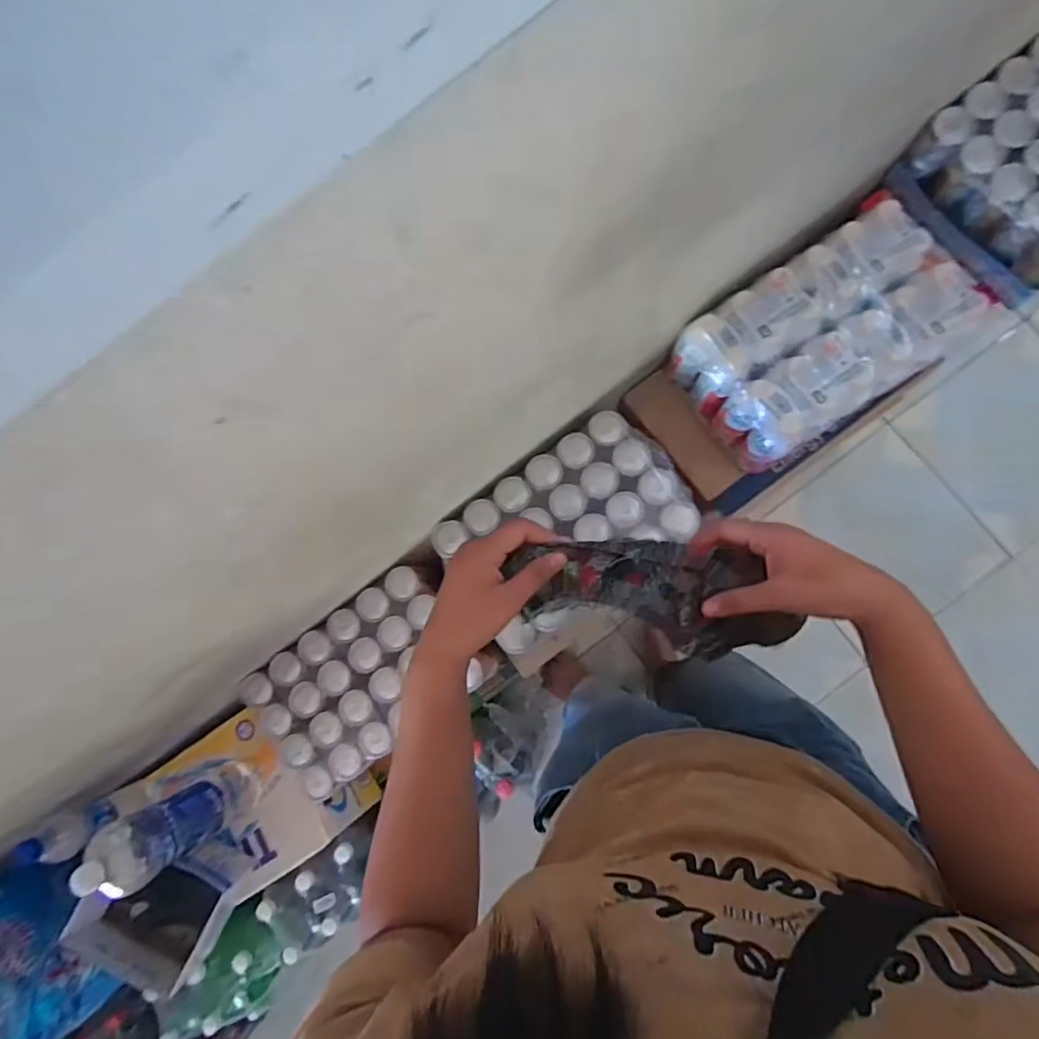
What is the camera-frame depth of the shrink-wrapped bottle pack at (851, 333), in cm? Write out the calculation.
Edge pixels: (704, 418), (949, 253)
Physical size across the view ~ 42.7 cm
Size in the image = sqrt((949 - 704)**2 + (418 - 253)**2) = 295 px
Focal length ~ 570 px
Distance from the camera = focal length * physical size / size in the image = 570 * 42.7 / 295 = 82.5 cm
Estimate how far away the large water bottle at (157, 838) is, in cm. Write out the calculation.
Edge pixels: (70, 890), (259, 774)
Physical size across the view ~ 31.6 cm
Size in the image = sqrt((259 - 70)**2 + (890 - 774)**2) = 222 px
Distance from the camera = focal length * physical size / size in the image = 570 * 31.6 / 222 = 81.1 cm
